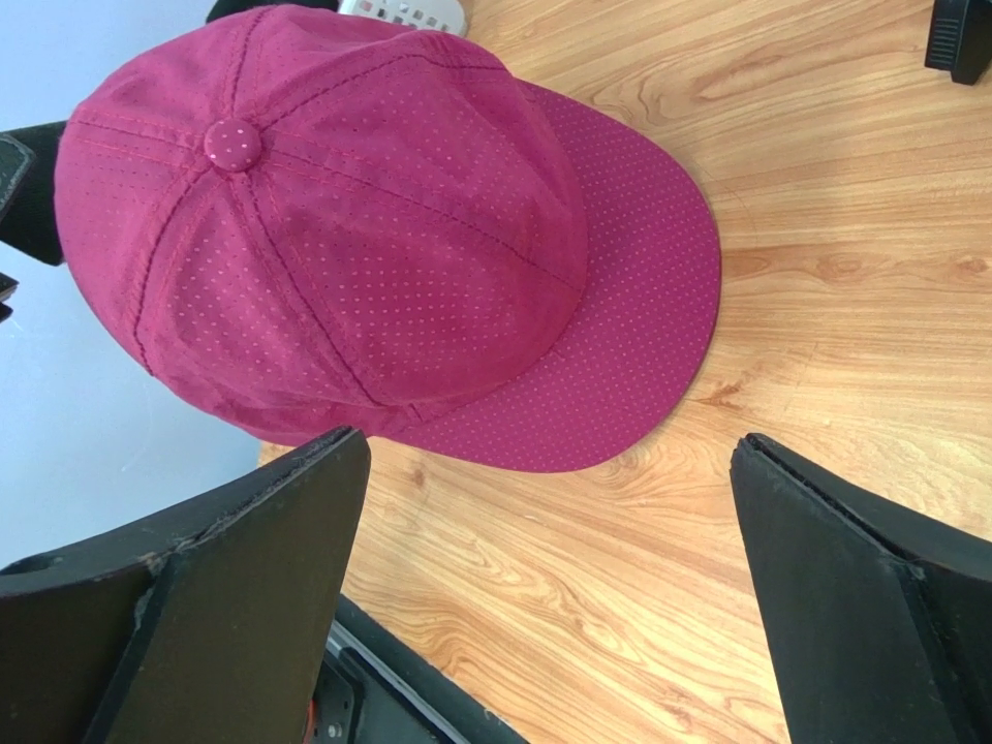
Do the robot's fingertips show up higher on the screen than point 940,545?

yes

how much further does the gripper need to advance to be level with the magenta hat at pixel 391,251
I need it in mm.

83 millimeters

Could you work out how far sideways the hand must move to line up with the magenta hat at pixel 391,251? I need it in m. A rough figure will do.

left 0.05 meters

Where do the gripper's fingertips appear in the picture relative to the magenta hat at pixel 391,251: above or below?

below

